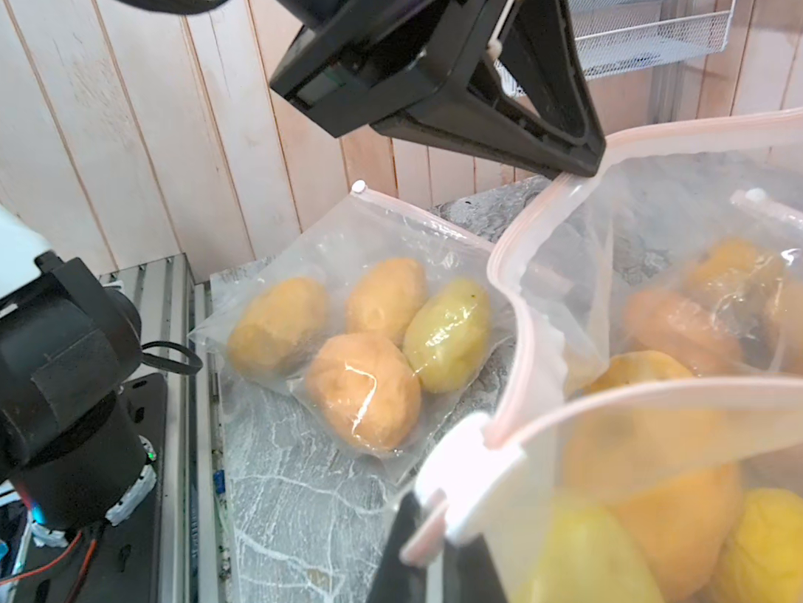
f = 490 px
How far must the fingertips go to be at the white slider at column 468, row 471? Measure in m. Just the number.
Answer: 0.020
